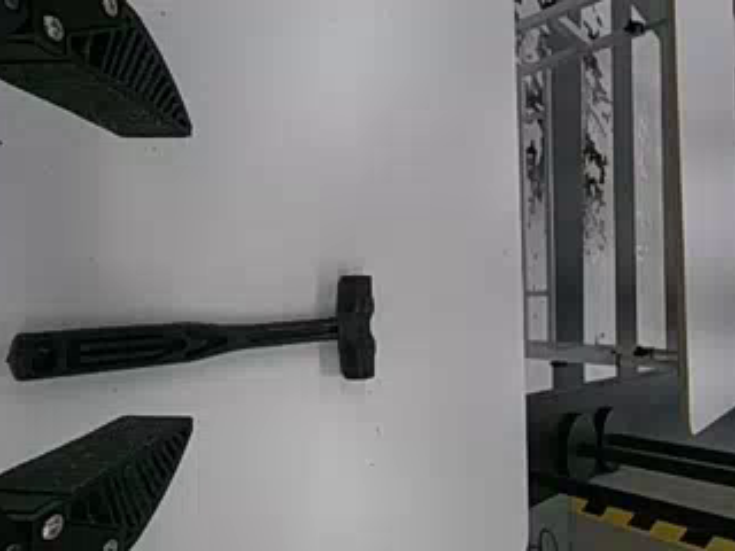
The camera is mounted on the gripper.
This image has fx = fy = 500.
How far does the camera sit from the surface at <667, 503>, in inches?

50.9

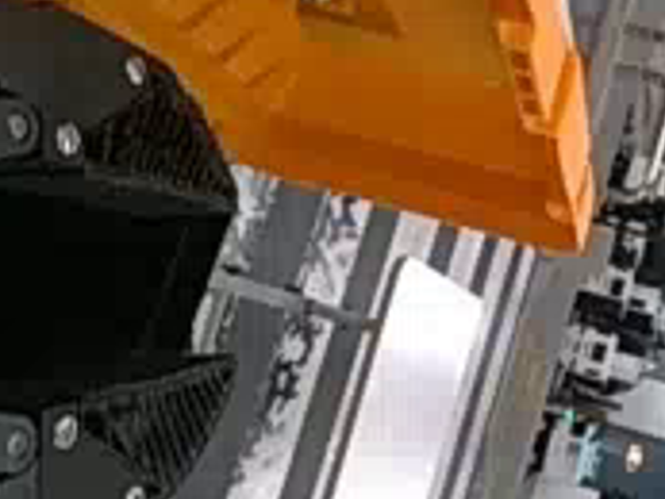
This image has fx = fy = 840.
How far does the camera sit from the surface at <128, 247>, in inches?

15.5

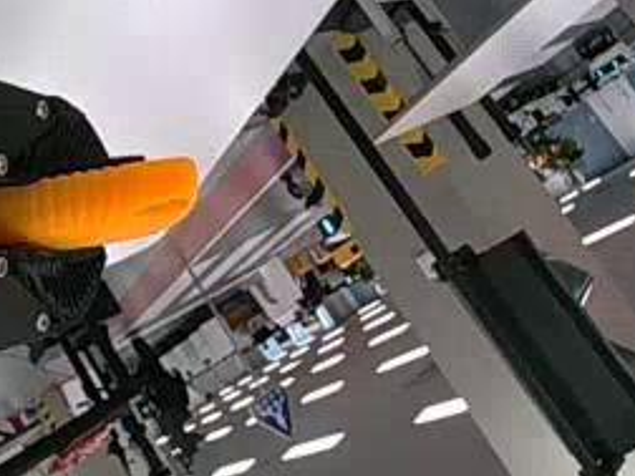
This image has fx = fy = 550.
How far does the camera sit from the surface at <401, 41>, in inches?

57.5

